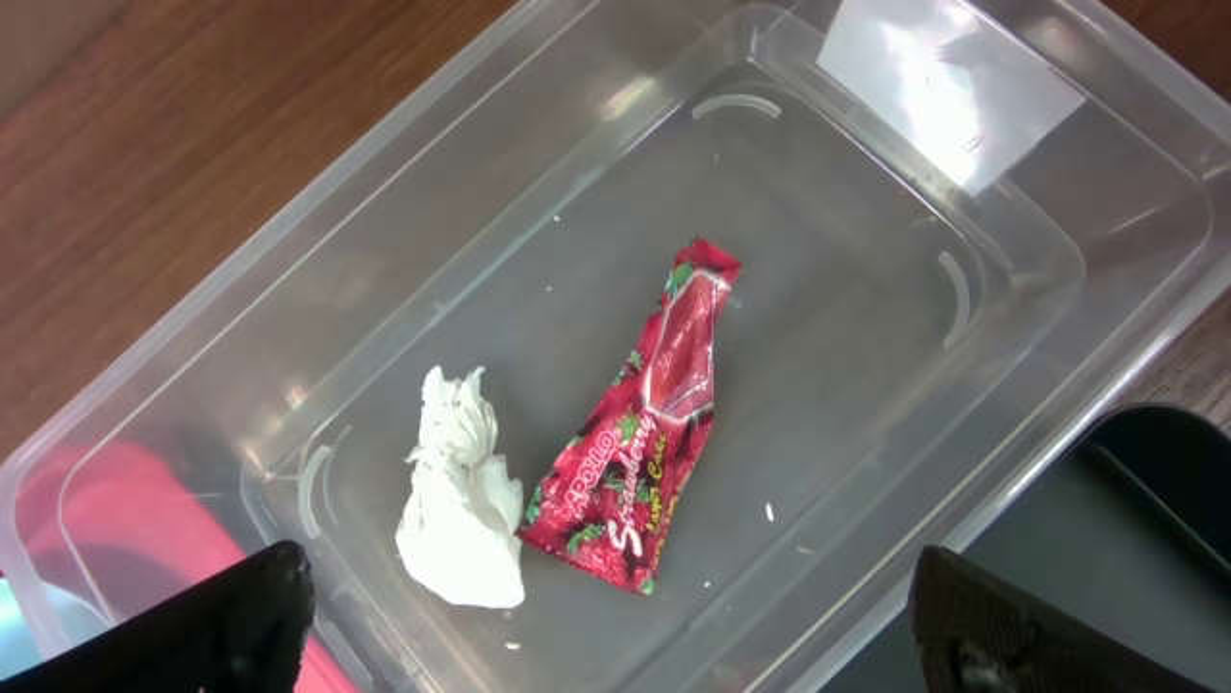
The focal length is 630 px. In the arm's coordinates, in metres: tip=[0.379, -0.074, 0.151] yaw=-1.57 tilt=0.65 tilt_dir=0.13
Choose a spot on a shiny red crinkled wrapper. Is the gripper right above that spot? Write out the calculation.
Shiny red crinkled wrapper: at (645, 453)
Going straight down, the gripper lands at: (651, 517)
Error right in the image ≈ -0.002 m
Error up in the image ≈ 0.025 m
Image right, in the arm's axes = (cos(yaw), sin(yaw)) = (cos(-1.57), sin(-1.57)) = (0.001, -1.000)
Image up, in the arm's axes = (-sin(yaw), cos(yaw)) = (1.000, 0.001)
Move = error right × image right + error up × image up = -0.002 × (0.001, -1.000) + 0.025 × (1.000, 0.001) = (0.025, 0.002) m
Goal = tip + move = (0.379, -0.074) + (0.025, 0.002) = (0.404, -0.072) m
Length of the move = √(0.025² + 0.002²) = 0.025 m
Lined up (within 0.02 m)? 0.025 ≥ 0.02, so no
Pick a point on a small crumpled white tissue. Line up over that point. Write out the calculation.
Small crumpled white tissue: at (458, 505)
Going straight down, the gripper lands at: (651, 517)
Error right in the image ≈ -0.069 m
Error up in the image ≈ 0.005 m
Image right, in the arm's axes = (cos(yaw), sin(yaw)) = (cos(-1.57), sin(-1.57)) = (0.001, -1.000)
Image up, in the arm's axes = (-sin(yaw), cos(yaw)) = (1.000, 0.001)
Move = error right × image right + error up × image up = -0.069 × (0.001, -1.000) + 0.005 × (1.000, 0.001) = (0.005, 0.069) m
Goal = tip + move = (0.379, -0.074) + (0.005, 0.069) = (0.384, -0.005) m
Length of the move = √(0.005² + 0.069²) = 0.069 m
Lined up before moving (within 0.02 m)? 0.069 ≥ 0.02, so no
